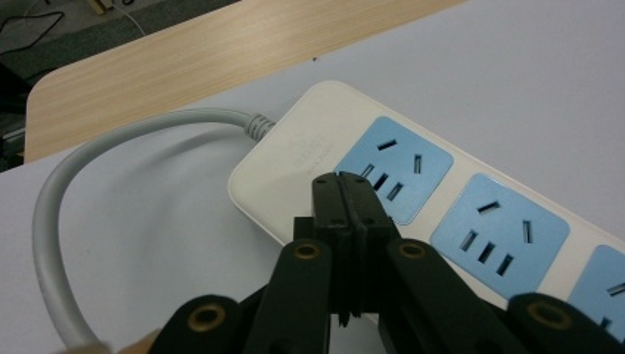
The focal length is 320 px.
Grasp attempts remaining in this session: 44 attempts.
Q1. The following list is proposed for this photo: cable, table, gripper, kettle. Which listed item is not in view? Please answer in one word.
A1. Kettle

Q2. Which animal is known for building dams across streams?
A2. The beaver

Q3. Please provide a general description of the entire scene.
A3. A white power strip with light blue socket panels lies on a white surface, with its thick pale cord curving away to the left. A black gripper extends upward from the bottom of the view, in front of the power strip. A light wood-coloured edge of the table and some dark cables are visible towards the upper left.

Q4. Tell me which of the surface at (325, 286) and the surface at (369, 337) is more distant from the lens.
A4. The surface at (369, 337)

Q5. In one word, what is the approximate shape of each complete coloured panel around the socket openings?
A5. Square

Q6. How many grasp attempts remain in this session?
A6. There are 44 grasp attempts remaining in this session.

Q7. Distance of the surface at (105, 21) from the lens? Round it.
A7. Approximately 125 centimeters

Q8. Is the surface at (521, 170) nearer than 18 centimeters to the camera or not?
A8. Yes

Q9. The power strip seen at (442, 214) closer than 6 centimeters to the lens?
A9. No

